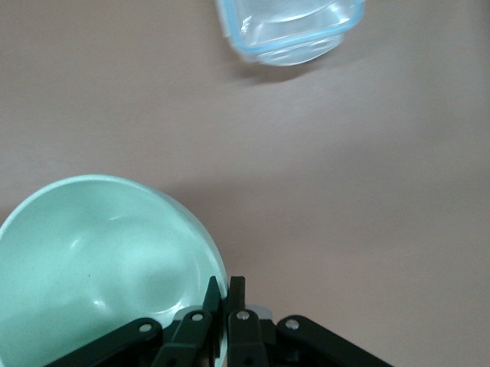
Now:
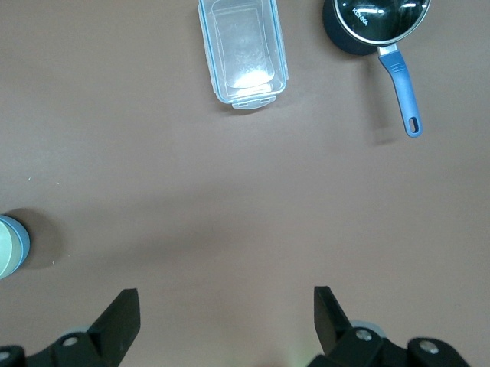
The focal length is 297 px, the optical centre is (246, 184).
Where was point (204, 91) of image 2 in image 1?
[212, 44]
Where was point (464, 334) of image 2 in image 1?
out of view
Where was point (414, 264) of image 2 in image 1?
out of view
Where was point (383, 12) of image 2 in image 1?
out of view
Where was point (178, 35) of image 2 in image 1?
out of view
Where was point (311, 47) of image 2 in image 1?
out of view
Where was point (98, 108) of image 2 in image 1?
[42, 81]
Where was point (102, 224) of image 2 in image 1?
hidden
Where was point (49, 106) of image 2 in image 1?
out of view
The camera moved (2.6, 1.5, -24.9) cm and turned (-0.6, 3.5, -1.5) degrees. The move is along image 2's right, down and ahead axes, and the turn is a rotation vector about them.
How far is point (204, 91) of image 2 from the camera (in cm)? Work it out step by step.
In image 1: (212, 44)
Lens distortion: small
Corrected for the turn = (212, 44) rotated by (0.6, -3.5, 1.5) degrees = (197, 38)
Parallax in y = 38 - 91 = -53 px
Pixels from centre = 38 - 184 = -146 px
Depth = (focal length * move down - pixels from centre * move ahead) / parallax = (297 * 1.5 - (-146) * (-24.9)) / (-53) = (445.5 - 3635.4) / (-53) = -3189.9 / (-53) = 60.2 cm
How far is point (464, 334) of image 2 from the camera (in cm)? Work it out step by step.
In image 1: out of view, so can't triangulate
Estimated depth ≈ 69.4 cm
